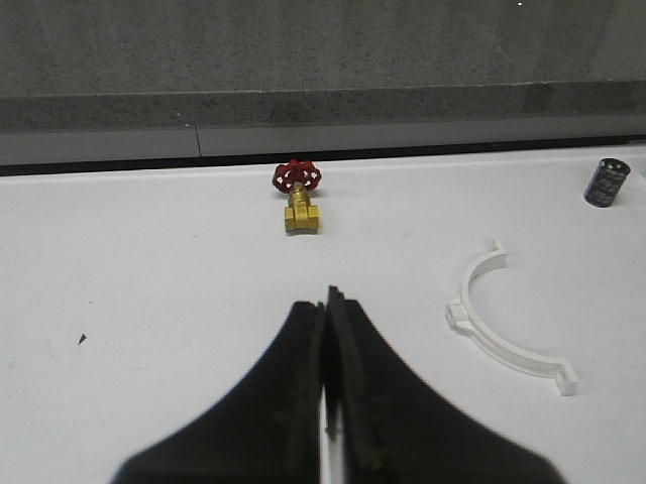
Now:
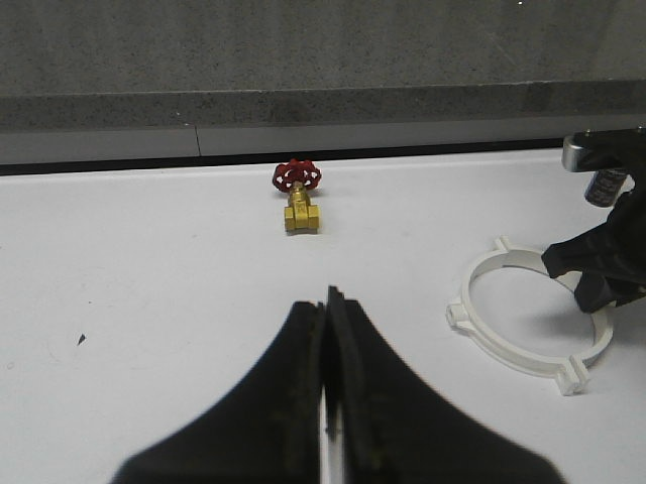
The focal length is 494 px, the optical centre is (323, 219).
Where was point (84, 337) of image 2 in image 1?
[84, 337]
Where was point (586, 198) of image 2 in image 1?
[586, 198]
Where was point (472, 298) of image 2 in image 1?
[472, 299]
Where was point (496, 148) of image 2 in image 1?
[495, 149]
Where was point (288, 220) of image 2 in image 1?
[288, 220]
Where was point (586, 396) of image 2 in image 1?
[586, 396]
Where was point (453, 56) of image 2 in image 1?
[453, 57]
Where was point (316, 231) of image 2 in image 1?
[316, 231]
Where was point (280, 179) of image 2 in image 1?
[280, 180]
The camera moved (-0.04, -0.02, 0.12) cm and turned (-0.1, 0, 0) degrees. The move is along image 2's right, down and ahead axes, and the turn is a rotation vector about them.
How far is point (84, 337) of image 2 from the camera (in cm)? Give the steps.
Match in image 1: (84, 337)
Lens distortion: small
Without the rotation = (84, 337) rotated by (0.1, 0, 0) degrees = (84, 336)
Parallax in y = 336 - 337 = -1 px, too small to triangulate
Estimated depth ≈ 39.9 cm
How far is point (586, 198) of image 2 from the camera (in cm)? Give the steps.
Match in image 1: (586, 198)
Lens distortion: small
Without the rotation = (586, 198) rotated by (0.1, 0, 0) degrees = (586, 197)
Parallax in y = 197 - 198 = -1 px, too small to triangulate
Estimated depth ≈ 54.3 cm
